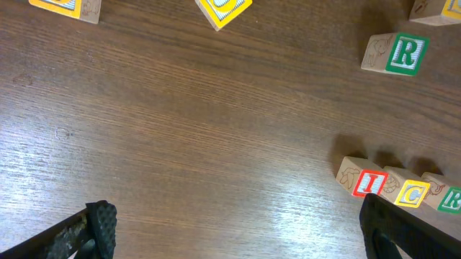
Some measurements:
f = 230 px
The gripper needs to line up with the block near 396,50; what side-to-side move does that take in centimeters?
Right: 13.3 centimeters.
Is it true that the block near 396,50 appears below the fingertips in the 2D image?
No.
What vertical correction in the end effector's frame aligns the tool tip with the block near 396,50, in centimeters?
Up: 4.8 centimeters.
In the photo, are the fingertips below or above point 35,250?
Above.
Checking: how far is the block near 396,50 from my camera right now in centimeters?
18.5 centimeters.
